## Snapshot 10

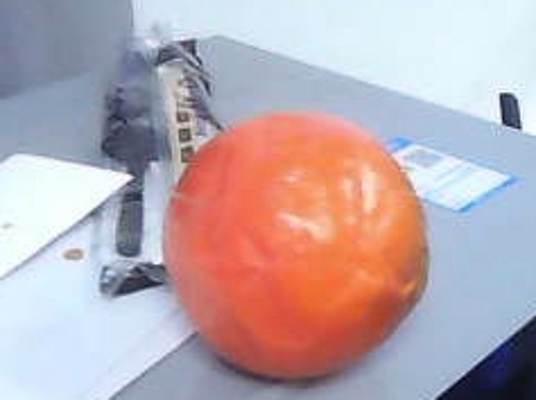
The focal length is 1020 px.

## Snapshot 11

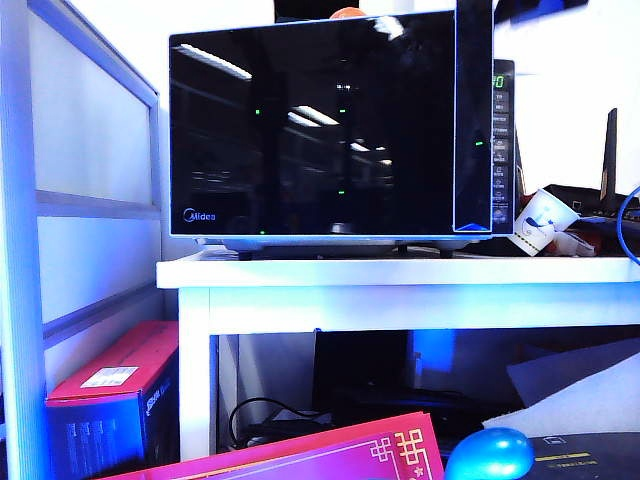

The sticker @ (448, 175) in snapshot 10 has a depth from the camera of 43.9 centimeters.
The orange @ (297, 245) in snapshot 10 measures 7.3 centimeters across.
